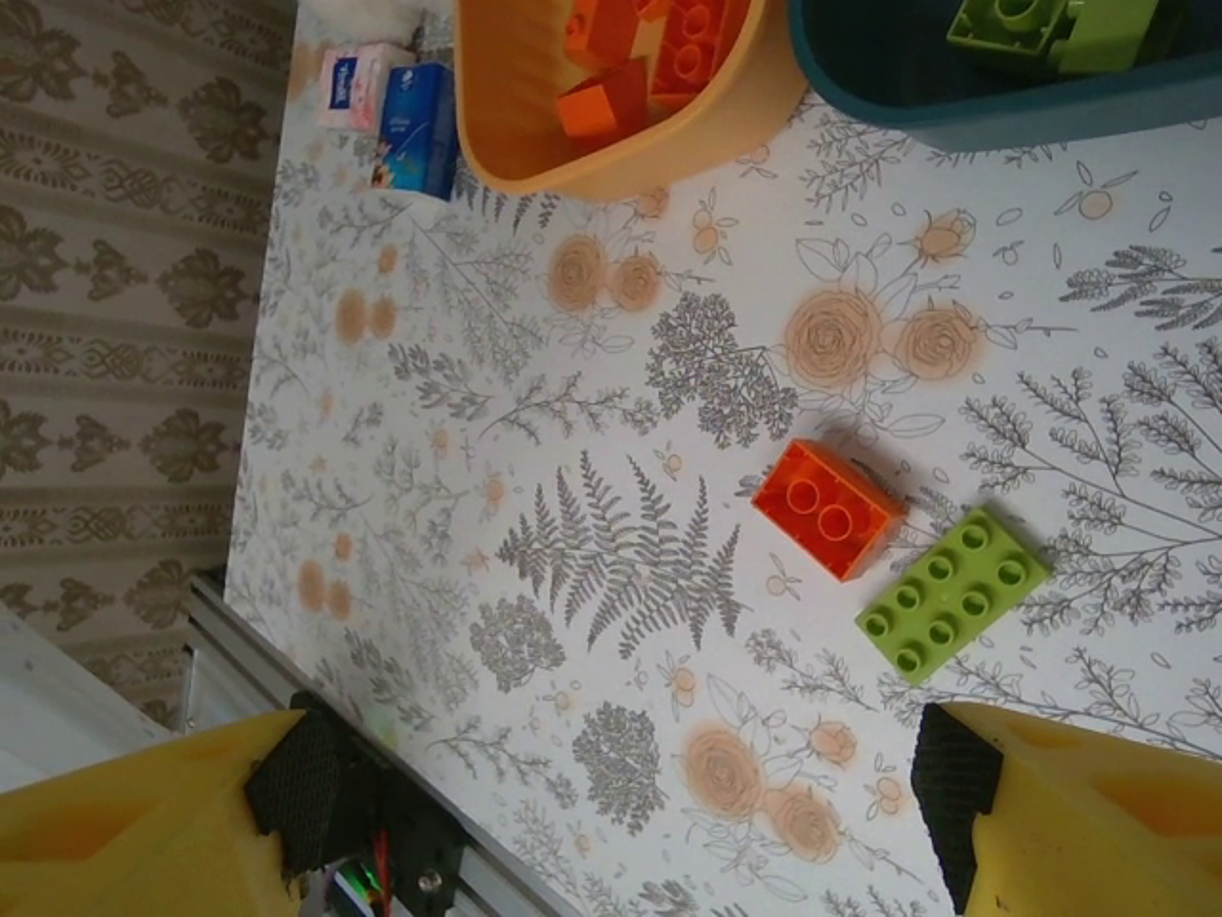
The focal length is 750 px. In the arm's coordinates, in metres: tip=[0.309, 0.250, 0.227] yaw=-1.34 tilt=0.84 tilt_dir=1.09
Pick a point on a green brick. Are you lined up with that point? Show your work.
Green brick: at (978, 572)
Where the gripper would land, going straight down: (1010, 591)
Error right in the picture ≈ -0.010 m
Error up in the picture ≈ 0.006 m
Picture right, in the arm's axes = (cos(yaw), sin(yaw)) = (cos(-1.34), sin(-1.34)) = (0.229, -0.973)
Picture up, in the arm's axes = (-sin(yaw), cos(yaw)) = (0.973, 0.229)
Move = error right × picture right + error up × picture up = -0.010 × (0.229, -0.973) + 0.006 × (0.973, 0.229) = (0.004, 0.011) m
Target = tip + move = (0.309, 0.250) + (0.004, 0.011) = (0.313, 0.261) m
Distance to move = √(0.004² + 0.011²) = 0.012 m
Lined up (within 0.02 m)? 0.012 < 0.02, so yes
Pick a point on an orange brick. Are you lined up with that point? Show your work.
Orange brick: at (600, 29)
Where the gripper would land, going straight down: (1010, 591)
Error right in the picture ≈ -0.154 m
Error up in the picture ≈ 0.252 m
Picture right, in the arm's axes = (cos(yaw), sin(yaw)) = (cos(-1.34), sin(-1.34)) = (0.229, -0.973)
Picture up, in the arm's axes = (-sin(yaw), cos(yaw)) = (0.973, 0.229)
Move = error right × picture right + error up × picture up = -0.154 × (0.229, -0.973) + 0.252 × (0.973, 0.229) = (0.210, 0.208) m
Target = tip + move = (0.309, 0.250) + (0.210, 0.208) = (0.519, 0.458) m
Distance to move = √(0.210² + 0.208²) = 0.296 m
Lined up (within 0.02 m)? 0.296 ≥ 0.02, so no
